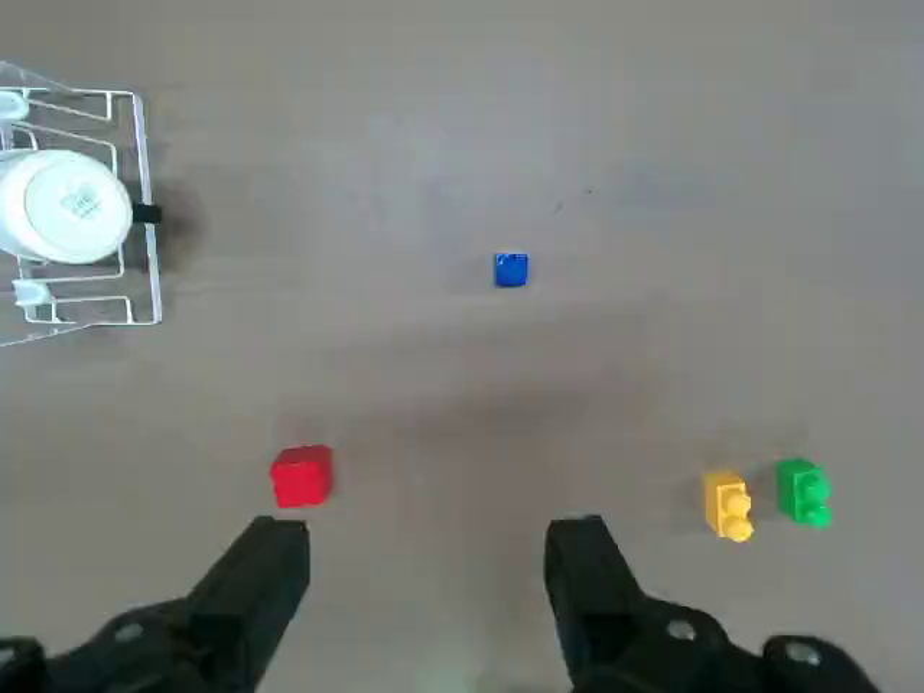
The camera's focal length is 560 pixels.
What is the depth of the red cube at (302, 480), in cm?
60.8
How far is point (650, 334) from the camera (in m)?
0.601
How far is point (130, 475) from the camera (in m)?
0.615
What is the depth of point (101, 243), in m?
0.458
